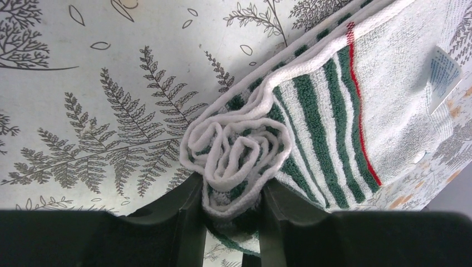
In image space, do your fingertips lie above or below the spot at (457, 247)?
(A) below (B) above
(B)

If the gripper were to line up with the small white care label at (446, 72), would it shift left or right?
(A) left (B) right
(B)

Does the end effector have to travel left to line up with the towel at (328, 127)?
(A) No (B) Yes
(A)

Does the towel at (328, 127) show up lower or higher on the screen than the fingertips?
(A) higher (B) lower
(A)

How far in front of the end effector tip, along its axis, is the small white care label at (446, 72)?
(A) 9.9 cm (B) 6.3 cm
(B)

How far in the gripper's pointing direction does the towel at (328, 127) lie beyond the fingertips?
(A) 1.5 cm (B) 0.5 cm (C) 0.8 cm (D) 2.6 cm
(D)

